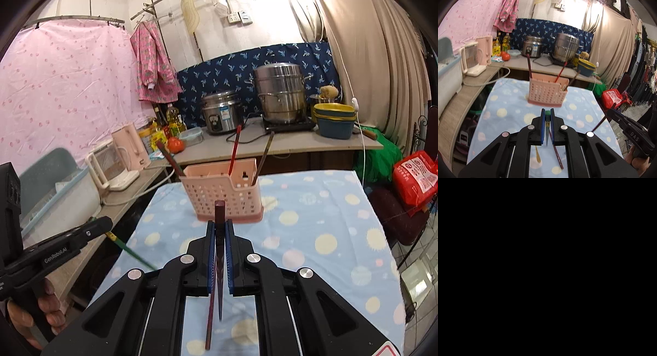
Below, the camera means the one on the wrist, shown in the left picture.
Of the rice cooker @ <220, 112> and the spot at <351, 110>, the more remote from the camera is the rice cooker @ <220, 112>.
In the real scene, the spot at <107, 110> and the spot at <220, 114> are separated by 72cm, point to point.
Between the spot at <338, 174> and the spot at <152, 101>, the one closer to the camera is the spot at <338, 174>.
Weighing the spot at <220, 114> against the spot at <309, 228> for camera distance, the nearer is the spot at <309, 228>.
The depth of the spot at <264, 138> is 83cm.
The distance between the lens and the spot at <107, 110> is 82cm.
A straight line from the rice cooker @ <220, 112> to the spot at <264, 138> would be 31cm long.
